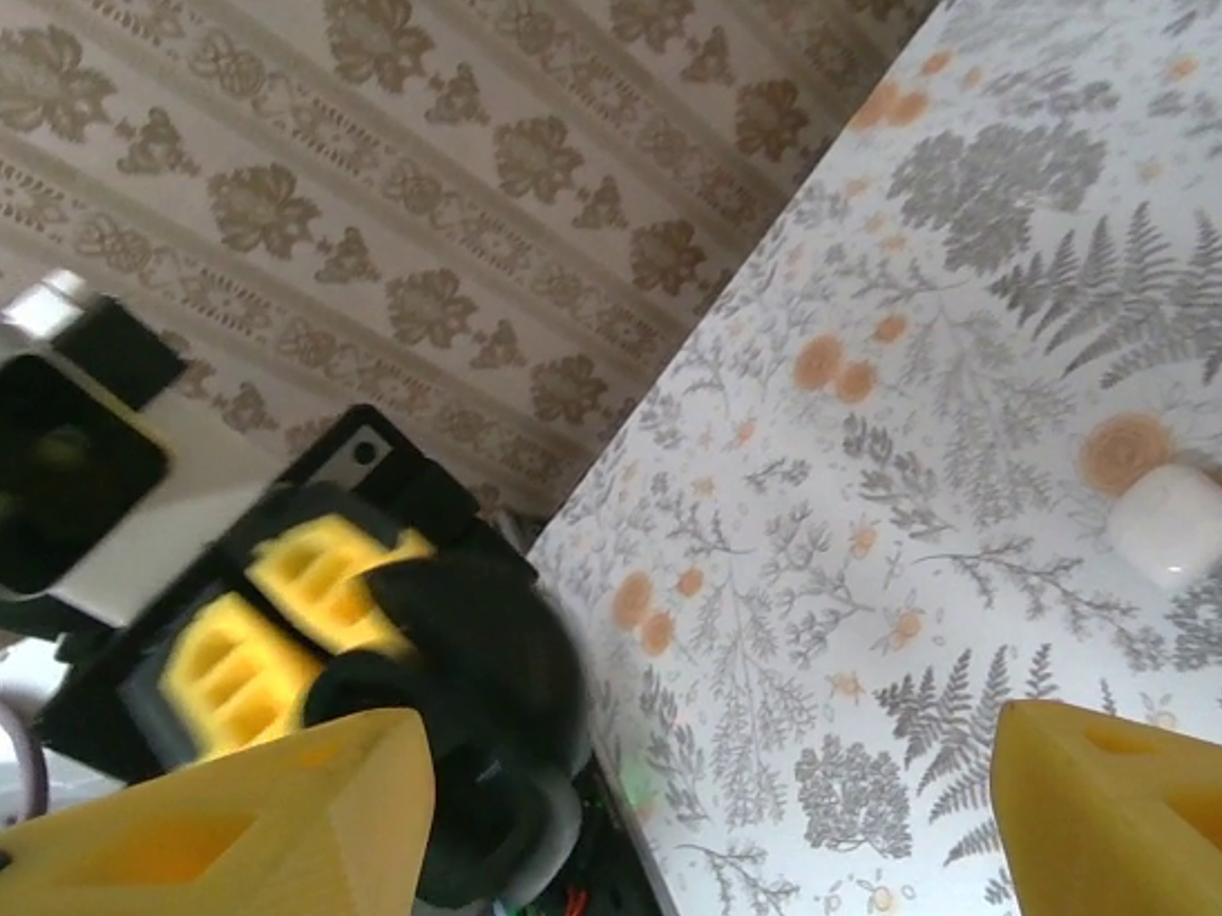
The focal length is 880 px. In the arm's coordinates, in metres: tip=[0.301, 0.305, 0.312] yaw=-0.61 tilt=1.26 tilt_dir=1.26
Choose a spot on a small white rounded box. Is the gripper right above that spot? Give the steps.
Small white rounded box: at (1176, 521)
Spot straight below the gripper: below the picture
Offset right in the picture ≈ 0.005 m
Offset up in the picture ≈ 0.151 m
Picture right, in the arm's axes = (cos(yaw), sin(yaw)) = (cos(-0.61), sin(-0.61)) = (0.820, -0.573)
Picture up, in the arm's axes = (-sin(yaw), cos(yaw)) = (0.573, 0.820)
Move = offset right · picture right + offset up · picture up = 0.005 · (0.820, -0.573) + 0.151 · (0.573, 0.820) = (0.091, 0.121) m
Goal = tip + move = (0.301, 0.305) + (0.091, 0.121) = (0.392, 0.426) m
Length of the move = √(0.091² + 0.121²) = 0.151 m
Lined up (within 0.02 m)? 0.151 ≥ 0.02, so no
